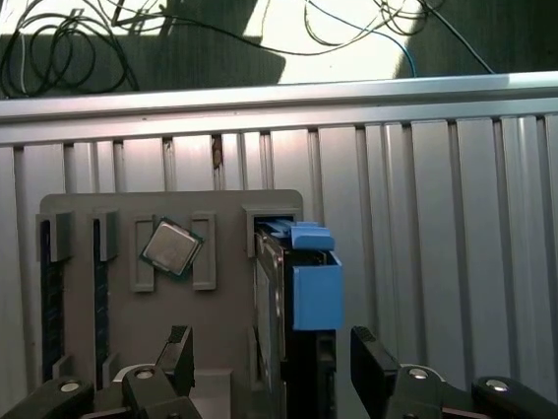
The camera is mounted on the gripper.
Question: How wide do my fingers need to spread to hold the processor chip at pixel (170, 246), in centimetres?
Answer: 3.5 centimetres

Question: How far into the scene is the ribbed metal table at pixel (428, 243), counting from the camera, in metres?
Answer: 0.327 metres

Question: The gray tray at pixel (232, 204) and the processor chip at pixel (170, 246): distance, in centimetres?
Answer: 5.8 centimetres

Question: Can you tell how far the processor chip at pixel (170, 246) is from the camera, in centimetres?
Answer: 29.5 centimetres

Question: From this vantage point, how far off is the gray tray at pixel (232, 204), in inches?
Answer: 12.2 inches

